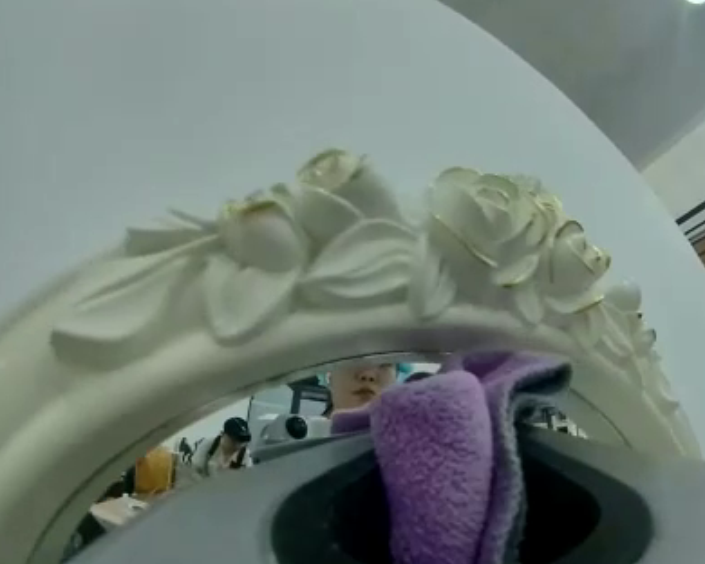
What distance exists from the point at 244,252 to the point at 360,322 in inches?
1.49

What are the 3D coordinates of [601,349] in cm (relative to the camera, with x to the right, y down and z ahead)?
(12.2, 3.5, 9.6)

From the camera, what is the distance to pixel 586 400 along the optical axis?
0.112 m

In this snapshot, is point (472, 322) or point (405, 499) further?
point (472, 322)

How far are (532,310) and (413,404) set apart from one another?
66 millimetres

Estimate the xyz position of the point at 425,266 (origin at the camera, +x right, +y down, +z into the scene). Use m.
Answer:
(0.024, -0.005, 0.088)

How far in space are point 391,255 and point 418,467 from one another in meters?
0.063

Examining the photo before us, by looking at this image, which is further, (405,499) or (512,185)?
(512,185)

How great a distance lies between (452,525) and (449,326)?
64mm

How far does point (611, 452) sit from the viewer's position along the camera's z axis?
0.045 metres

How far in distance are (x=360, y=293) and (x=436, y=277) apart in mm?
27

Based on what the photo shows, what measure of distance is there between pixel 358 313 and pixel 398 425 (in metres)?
0.035

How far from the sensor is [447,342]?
3.81 inches

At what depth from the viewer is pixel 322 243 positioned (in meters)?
0.080

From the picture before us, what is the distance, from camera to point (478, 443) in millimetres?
62

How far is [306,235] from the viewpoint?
0.079 meters

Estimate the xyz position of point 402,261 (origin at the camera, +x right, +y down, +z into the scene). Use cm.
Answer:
(1.5, -0.7, 8.6)

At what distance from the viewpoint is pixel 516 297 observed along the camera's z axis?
3.70 inches

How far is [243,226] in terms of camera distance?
0.248ft

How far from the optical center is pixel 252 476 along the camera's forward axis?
0.074 metres

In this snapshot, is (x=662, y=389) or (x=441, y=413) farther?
(x=662, y=389)
